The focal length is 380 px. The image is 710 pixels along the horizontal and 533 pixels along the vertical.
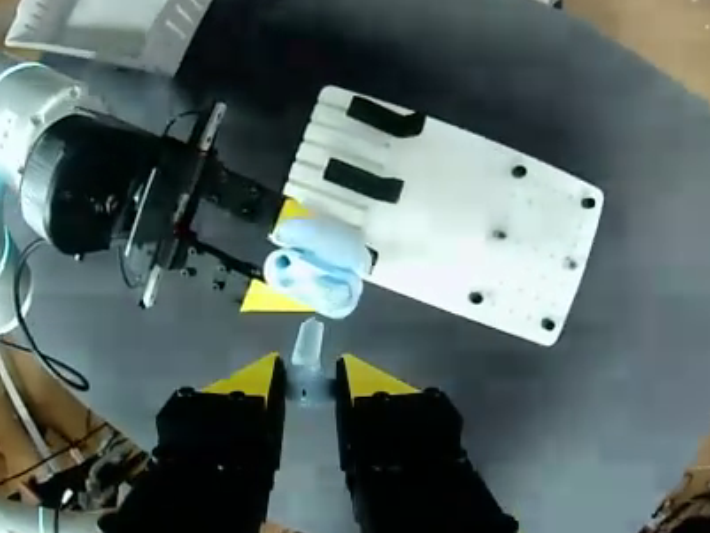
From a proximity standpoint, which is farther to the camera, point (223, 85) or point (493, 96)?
point (223, 85)

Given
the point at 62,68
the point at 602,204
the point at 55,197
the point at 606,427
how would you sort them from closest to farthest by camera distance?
the point at 55,197, the point at 602,204, the point at 606,427, the point at 62,68

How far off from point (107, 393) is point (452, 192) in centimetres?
47.8

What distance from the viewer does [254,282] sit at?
194 mm

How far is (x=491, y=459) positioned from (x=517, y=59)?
415 mm

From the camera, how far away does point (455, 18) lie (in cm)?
31.1

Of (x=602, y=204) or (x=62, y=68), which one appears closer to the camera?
(x=602, y=204)

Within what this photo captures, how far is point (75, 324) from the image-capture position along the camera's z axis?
0.389 metres

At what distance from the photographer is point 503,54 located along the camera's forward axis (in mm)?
310

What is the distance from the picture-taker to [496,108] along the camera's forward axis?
0.317 m

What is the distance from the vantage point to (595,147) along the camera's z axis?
1.014 feet

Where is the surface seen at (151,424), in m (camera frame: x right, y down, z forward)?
(-0.247, 0.205, 0.390)

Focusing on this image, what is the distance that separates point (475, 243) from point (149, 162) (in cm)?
26.8

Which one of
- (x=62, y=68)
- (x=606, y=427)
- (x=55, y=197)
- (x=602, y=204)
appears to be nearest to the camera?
(x=55, y=197)

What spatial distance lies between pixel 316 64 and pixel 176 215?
227 mm

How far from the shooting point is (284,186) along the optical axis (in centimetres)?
34.4

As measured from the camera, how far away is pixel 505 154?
0.314m

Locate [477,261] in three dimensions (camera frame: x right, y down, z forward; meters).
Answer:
(0.110, -0.003, 0.326)

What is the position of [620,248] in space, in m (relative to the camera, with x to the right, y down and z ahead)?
(0.274, -0.010, 0.316)

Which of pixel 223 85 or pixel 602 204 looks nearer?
pixel 602 204

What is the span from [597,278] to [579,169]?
0.361 feet

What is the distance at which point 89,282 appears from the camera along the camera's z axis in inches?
14.94

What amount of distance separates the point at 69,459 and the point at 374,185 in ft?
6.693
